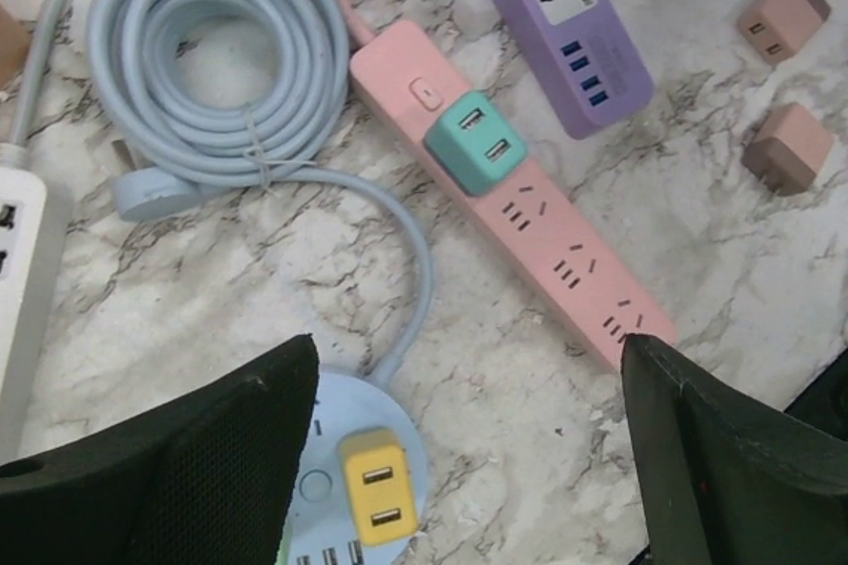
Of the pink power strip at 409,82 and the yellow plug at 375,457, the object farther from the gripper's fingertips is the pink power strip.
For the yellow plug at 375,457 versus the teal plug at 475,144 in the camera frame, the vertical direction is down.
